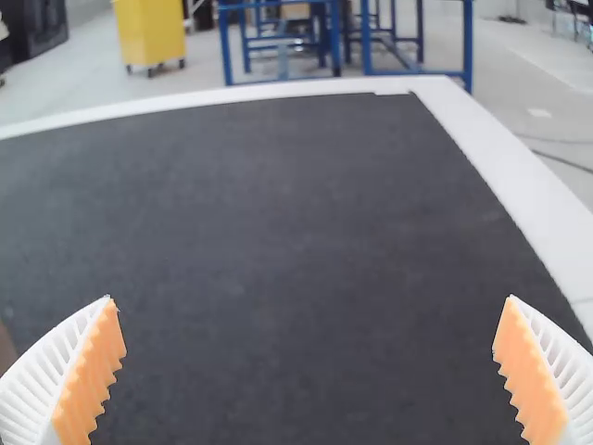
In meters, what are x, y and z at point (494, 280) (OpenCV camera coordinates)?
(0.169, 0.042, 0.424)

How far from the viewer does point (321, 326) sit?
39.3 cm

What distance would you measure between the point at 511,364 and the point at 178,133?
76.5 centimetres

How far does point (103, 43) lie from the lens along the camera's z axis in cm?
632.7

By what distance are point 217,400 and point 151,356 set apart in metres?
0.074

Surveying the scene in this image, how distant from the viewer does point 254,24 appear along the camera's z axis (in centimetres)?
515.1

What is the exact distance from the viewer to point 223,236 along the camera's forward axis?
1.702ft

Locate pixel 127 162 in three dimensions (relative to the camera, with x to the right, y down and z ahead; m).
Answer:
(-0.264, -0.106, 0.721)

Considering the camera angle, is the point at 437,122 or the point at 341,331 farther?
the point at 437,122

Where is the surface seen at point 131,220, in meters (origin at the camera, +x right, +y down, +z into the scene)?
(-0.200, -0.016, 0.563)

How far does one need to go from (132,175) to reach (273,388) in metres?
0.446

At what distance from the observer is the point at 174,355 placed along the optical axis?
37.2 centimetres

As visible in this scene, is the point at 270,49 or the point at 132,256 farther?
the point at 270,49

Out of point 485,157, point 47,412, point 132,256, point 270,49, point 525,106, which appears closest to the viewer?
point 47,412

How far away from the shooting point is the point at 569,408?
91 millimetres

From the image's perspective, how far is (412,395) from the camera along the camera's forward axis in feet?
1.064

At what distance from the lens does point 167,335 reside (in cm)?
39.3

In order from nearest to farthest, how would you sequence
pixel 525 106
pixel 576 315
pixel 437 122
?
pixel 576 315 → pixel 437 122 → pixel 525 106

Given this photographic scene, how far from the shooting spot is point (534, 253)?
45.4 centimetres

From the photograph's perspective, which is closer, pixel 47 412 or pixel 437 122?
pixel 47 412

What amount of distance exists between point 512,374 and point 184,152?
67.7cm

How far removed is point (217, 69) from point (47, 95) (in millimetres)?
1927

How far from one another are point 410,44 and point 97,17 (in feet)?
18.318
